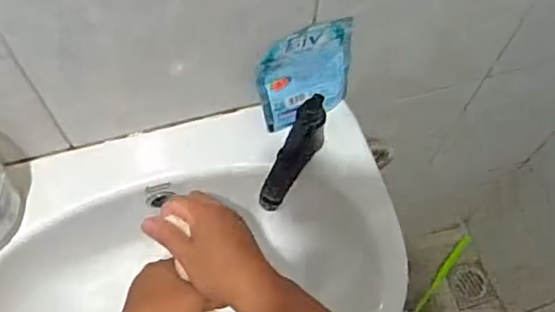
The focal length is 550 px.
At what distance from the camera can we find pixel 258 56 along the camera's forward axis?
0.52 m

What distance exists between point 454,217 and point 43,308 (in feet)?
3.63

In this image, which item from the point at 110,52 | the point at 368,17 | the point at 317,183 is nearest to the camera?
the point at 110,52

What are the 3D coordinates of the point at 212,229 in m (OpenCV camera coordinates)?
(-0.053, 0.059, 0.455)

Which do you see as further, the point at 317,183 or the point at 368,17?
the point at 317,183

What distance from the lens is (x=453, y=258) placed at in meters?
1.41

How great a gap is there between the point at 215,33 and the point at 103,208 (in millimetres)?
215

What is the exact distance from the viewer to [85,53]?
45.0cm

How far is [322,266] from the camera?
23.51 inches

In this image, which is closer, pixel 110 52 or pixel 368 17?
pixel 110 52

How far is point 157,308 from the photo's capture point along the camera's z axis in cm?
43.4

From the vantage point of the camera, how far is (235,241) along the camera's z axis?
457 mm

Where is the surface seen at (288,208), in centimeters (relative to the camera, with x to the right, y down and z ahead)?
(1.2, 5.9, 63.2)

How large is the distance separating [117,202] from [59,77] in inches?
6.04

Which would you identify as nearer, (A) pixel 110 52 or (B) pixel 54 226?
(A) pixel 110 52

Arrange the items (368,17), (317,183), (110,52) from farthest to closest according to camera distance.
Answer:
(317,183), (368,17), (110,52)

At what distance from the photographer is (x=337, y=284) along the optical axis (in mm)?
580

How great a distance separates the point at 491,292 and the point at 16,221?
1.16 metres

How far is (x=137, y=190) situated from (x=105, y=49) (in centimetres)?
16.6

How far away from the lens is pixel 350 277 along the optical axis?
1.868ft

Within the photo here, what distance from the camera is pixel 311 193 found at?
61.0cm

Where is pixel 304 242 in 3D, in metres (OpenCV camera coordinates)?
(0.029, 0.094, 0.617)

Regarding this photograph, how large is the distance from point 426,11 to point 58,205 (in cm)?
41.4
